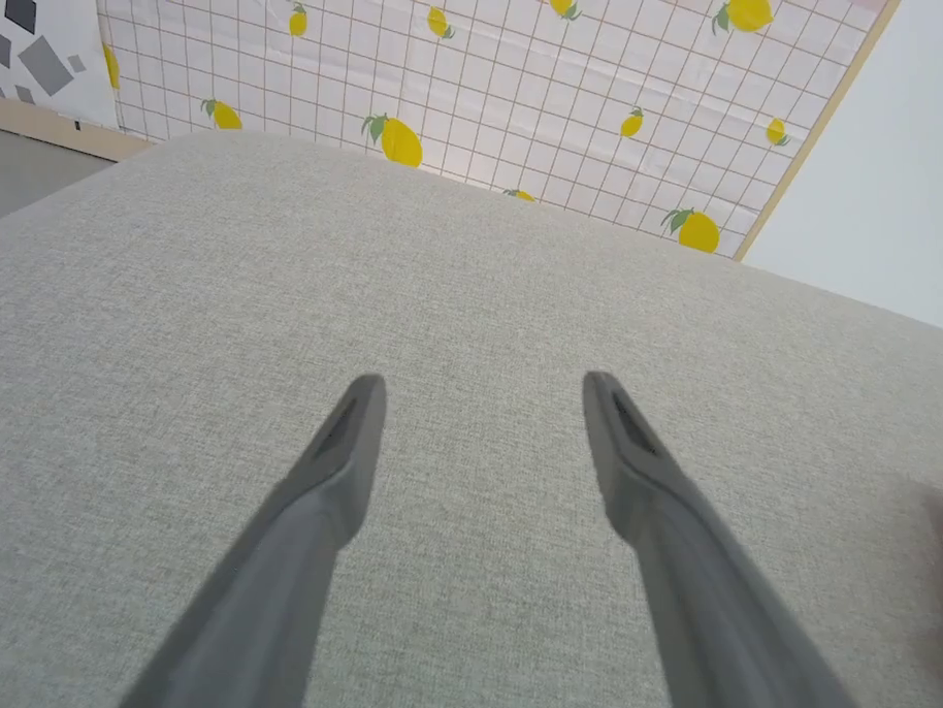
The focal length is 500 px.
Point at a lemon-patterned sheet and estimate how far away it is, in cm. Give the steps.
Pixel: (624, 111)
Opposite edges: (122, 128), (810, 128)
Span in pixels = 810 - 122 = 688 px
Real span ≈ 125.1 cm
Depth = focal length × real span / span in pixels = 500 × 125.1 / 688 = 90.9 cm
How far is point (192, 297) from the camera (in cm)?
24.8
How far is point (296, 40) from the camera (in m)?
0.831
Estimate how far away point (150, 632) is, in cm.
14.8
